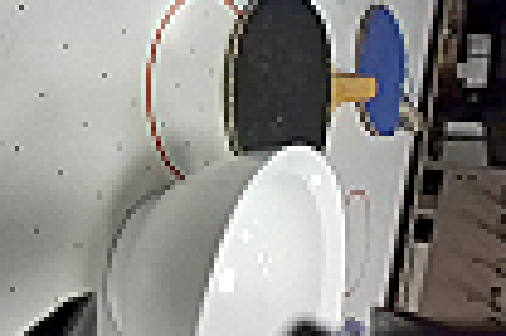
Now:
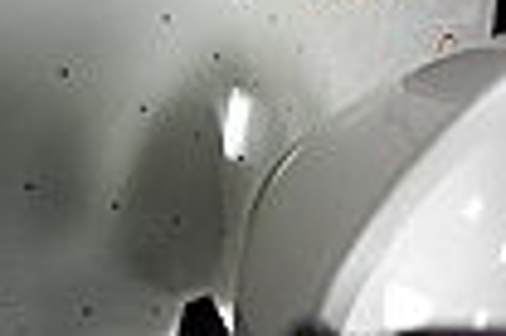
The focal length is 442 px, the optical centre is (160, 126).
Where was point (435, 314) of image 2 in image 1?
out of view
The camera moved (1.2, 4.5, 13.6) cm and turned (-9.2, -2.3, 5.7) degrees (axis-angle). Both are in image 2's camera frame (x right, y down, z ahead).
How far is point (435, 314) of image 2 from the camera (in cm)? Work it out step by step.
Same point in image 1: out of view, so can't triangulate
Depth by eye ≈ 16.4 cm
